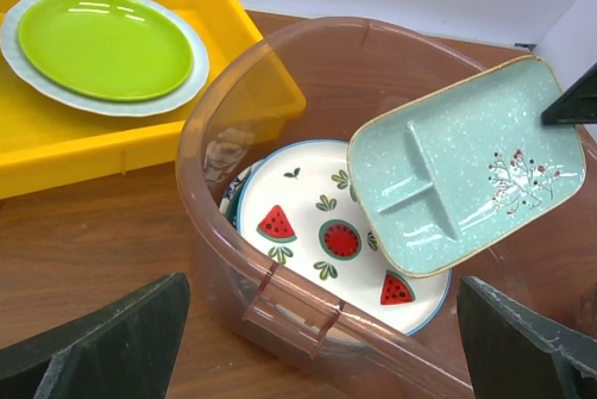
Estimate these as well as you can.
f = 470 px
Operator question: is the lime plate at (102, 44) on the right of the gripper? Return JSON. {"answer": false}
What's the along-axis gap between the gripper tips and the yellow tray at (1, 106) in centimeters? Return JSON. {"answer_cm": 25.9}
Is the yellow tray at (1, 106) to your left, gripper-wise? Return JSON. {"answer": true}
